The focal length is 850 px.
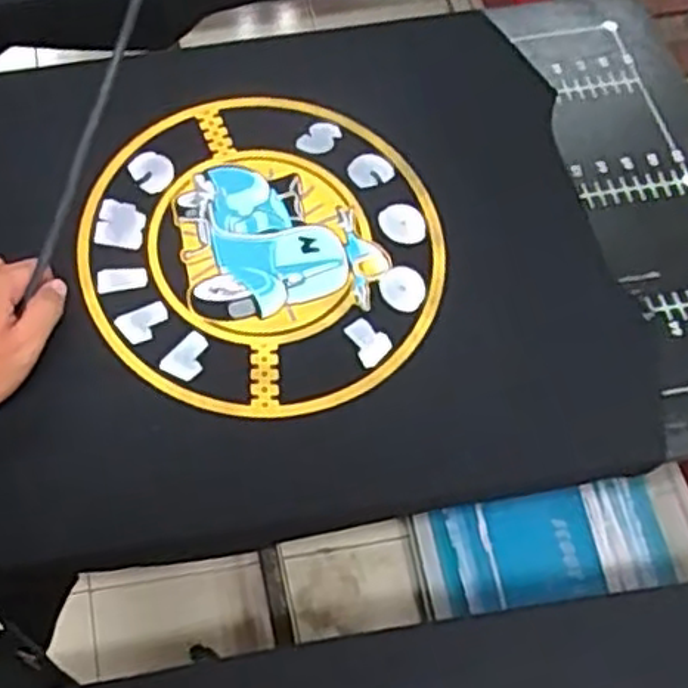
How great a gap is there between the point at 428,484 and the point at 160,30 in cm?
49.2

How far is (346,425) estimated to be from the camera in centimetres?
57.0

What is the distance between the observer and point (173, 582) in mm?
1374

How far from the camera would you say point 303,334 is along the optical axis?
1.977 feet

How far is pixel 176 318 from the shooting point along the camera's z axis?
1.948ft

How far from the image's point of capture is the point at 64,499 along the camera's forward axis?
21.03 inches

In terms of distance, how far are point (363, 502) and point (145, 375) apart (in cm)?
16.8

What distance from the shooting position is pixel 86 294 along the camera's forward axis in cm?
59.1

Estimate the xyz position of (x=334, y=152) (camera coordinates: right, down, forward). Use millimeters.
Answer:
(-11, -151, 673)

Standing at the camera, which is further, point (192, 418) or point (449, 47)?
point (449, 47)

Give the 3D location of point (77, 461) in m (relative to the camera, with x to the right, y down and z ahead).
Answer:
(-0.179, 0.078, 0.548)

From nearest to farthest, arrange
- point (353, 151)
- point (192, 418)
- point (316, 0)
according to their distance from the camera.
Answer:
point (192, 418)
point (353, 151)
point (316, 0)

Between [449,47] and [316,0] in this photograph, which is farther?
[316,0]

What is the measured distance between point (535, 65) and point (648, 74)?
93mm

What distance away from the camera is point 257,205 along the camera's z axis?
25.06 inches

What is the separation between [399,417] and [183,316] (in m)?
0.163

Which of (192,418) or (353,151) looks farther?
(353,151)

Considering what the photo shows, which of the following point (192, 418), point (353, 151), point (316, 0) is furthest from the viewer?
point (316, 0)

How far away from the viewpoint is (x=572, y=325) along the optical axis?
630 millimetres

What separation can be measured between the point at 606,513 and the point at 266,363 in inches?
40.64

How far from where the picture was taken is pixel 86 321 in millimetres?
583

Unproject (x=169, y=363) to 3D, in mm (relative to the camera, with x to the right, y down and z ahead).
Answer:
(-123, 13, 576)

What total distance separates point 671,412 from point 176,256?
1.155 feet
